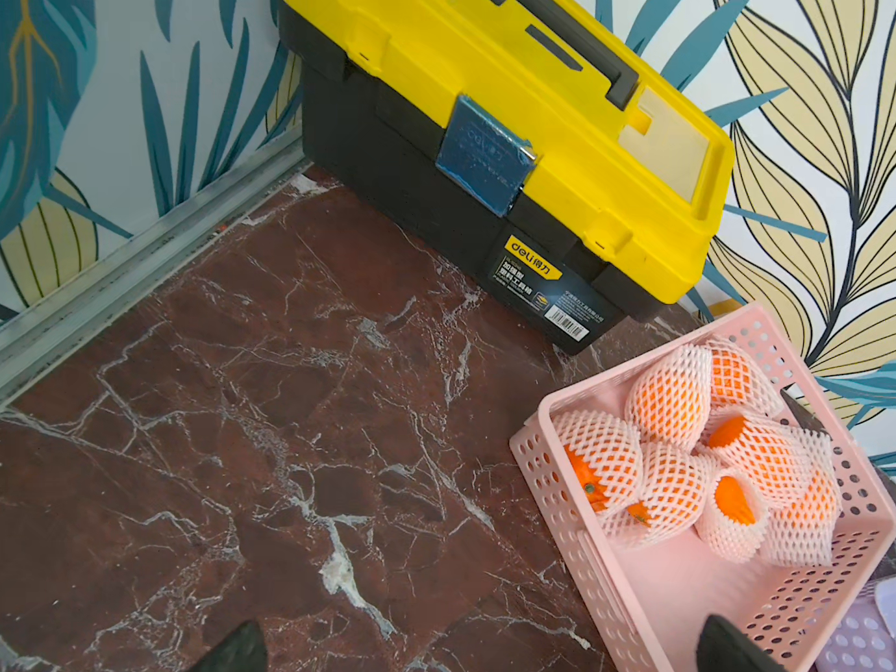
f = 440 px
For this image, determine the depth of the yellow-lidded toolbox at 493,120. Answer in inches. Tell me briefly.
11.8 in from the camera.
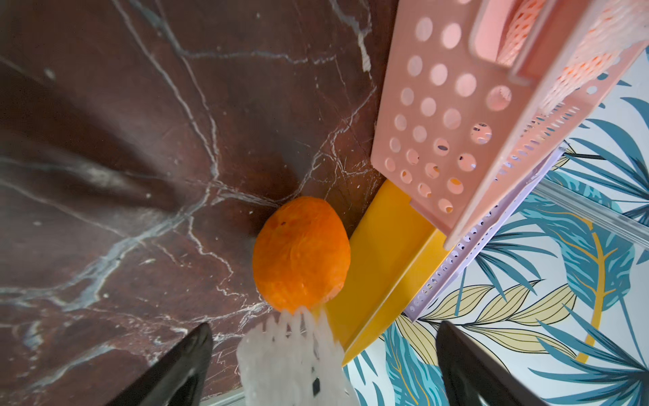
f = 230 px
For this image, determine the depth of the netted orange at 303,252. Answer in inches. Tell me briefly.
4.5 in from the camera.
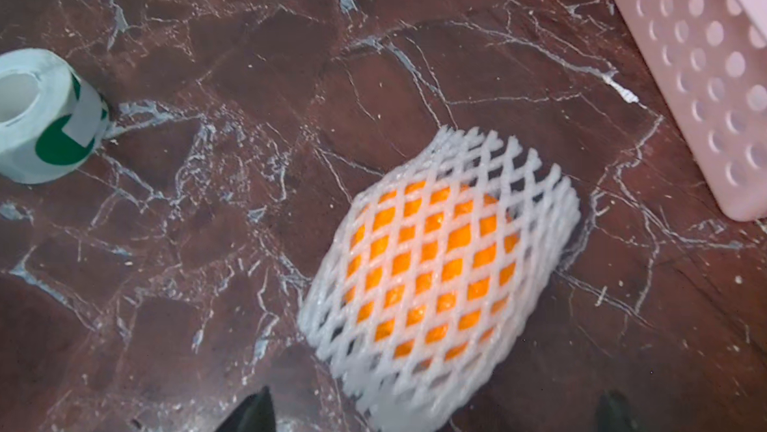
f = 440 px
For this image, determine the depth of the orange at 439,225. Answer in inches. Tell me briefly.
5.7 in from the camera.
